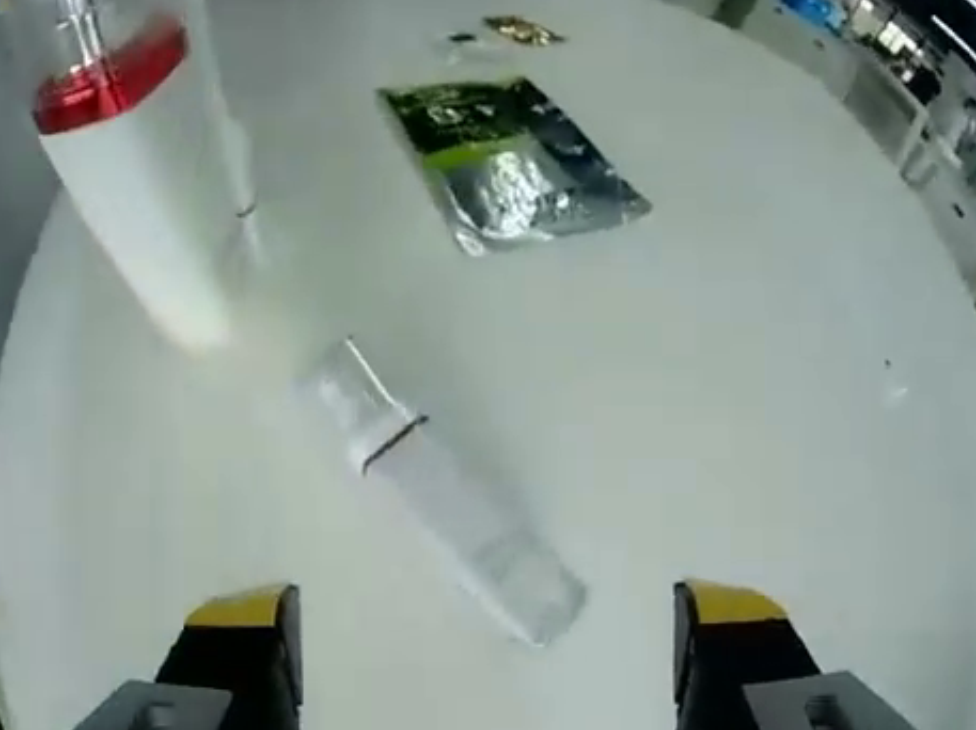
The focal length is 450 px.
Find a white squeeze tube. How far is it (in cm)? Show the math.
Pixel: (507, 566)
Edges: (416, 519), (467, 470)
Apparent size = sqrt((467 - 416)^2 + (519 - 470)^2) = 71 px
Actual size: about 2.2 cm
Distance from the camera = focal length * actual size / apparent size = 450 * 2.2 / 71 = 13.9 cm
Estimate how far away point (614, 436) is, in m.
0.187
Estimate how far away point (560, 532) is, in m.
0.168
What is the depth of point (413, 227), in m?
0.210
